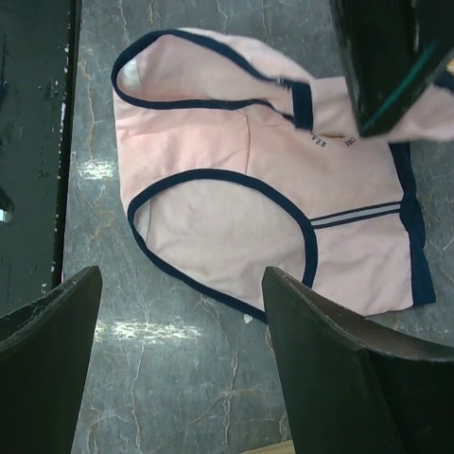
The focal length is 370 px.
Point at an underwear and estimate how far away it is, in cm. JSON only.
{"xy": [248, 170], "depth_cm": 28.5}
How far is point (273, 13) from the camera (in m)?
0.298
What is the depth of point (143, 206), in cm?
29.6
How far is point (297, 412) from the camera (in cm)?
10.8
